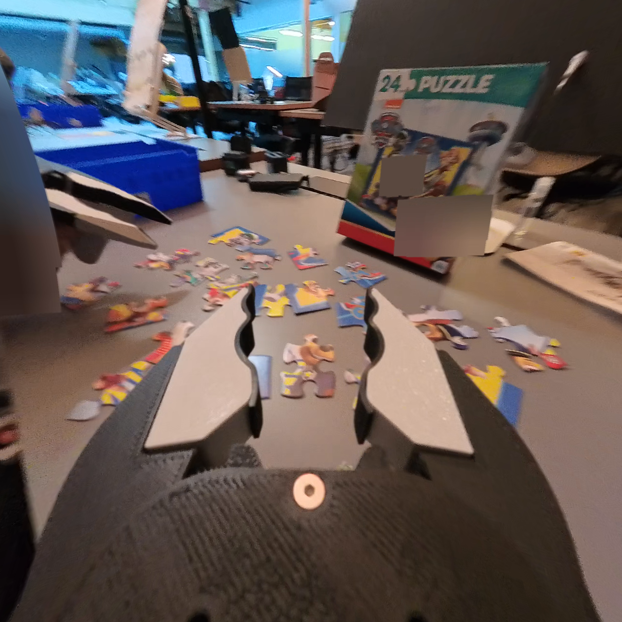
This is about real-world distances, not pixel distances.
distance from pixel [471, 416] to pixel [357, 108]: 20.2 inches
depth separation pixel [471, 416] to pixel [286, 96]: 110.6 inches
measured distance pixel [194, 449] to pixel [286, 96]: 145.9 inches
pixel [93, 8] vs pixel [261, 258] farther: pixel [93, 8]
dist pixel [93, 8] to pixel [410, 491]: 286.5 inches
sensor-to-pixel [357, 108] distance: 16.9 inches
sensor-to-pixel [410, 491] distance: 2.0 inches
